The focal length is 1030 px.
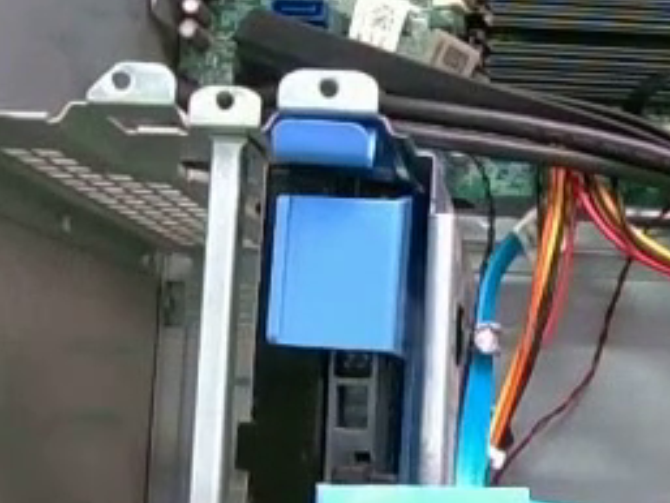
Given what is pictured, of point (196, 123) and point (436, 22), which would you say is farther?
point (436, 22)

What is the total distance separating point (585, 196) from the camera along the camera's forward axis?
0.846 ft

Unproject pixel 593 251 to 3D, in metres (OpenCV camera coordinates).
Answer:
(0.083, 0.000, 0.328)

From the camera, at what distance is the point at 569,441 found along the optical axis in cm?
32.0

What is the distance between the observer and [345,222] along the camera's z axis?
0.597ft

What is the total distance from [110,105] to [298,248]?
4.2 centimetres

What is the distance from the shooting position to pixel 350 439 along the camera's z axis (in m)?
0.180

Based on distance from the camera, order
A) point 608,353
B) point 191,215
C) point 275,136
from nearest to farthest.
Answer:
point 275,136 → point 191,215 → point 608,353

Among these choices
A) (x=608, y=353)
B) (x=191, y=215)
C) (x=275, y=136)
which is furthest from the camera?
(x=608, y=353)

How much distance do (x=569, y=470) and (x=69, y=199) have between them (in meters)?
0.167

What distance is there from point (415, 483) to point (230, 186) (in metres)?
0.062

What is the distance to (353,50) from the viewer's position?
261 millimetres

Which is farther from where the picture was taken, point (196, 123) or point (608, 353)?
point (608, 353)

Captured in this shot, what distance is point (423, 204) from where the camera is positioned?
0.198m

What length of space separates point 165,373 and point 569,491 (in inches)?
5.29

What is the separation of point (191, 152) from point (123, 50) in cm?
10.2

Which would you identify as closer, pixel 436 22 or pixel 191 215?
pixel 191 215

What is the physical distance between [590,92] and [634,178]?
2.64 inches

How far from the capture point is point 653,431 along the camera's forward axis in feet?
1.038

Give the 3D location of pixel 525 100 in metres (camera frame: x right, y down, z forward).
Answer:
(0.047, -0.037, 0.256)

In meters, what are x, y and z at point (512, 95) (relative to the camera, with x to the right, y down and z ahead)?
(0.044, -0.038, 0.256)

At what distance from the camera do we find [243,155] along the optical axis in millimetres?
192

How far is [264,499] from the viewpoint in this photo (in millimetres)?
181
